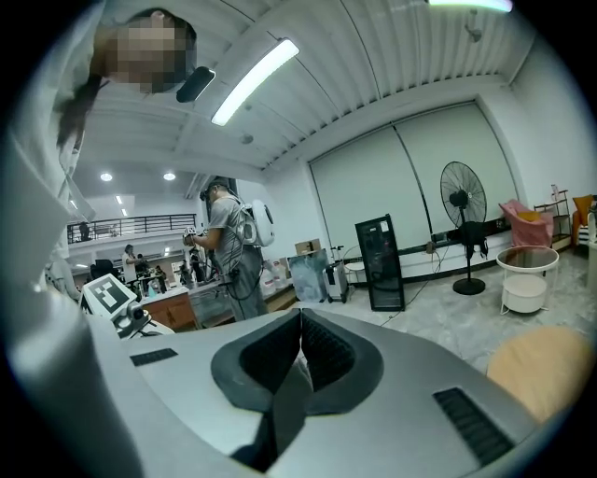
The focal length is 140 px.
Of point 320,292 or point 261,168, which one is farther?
point 261,168

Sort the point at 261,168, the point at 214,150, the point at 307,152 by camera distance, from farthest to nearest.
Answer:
the point at 261,168
the point at 307,152
the point at 214,150

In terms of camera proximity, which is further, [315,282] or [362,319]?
[315,282]

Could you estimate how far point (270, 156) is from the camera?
9.159ft

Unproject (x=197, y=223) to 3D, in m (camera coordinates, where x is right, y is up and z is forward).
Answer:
(-5.599, 0.880, 6.499)

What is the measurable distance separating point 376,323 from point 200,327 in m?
2.163

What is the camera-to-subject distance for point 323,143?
7.686 ft

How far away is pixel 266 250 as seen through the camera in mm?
3590

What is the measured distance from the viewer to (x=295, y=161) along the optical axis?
108.93 inches

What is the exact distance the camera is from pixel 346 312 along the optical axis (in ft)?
5.458

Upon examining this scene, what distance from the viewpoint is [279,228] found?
10.598 feet

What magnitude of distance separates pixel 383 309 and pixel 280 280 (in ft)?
6.667

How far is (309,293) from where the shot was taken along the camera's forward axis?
89.31 inches

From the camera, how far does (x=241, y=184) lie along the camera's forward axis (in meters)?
3.915

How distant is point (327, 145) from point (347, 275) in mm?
2490

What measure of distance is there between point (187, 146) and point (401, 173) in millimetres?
3451

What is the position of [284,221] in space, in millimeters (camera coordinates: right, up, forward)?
(-396, 411, 3127)

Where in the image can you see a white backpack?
(264, 224)
